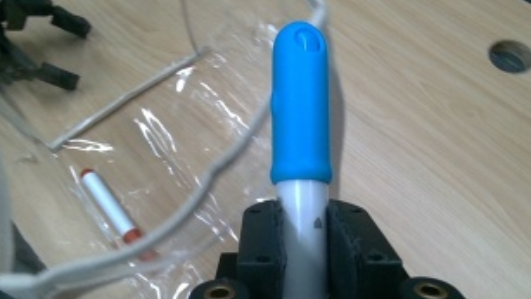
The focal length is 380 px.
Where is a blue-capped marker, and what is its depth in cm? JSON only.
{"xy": [300, 109], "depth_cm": 11.0}
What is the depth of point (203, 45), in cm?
44.7
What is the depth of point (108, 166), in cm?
38.9
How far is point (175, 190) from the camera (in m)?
0.38
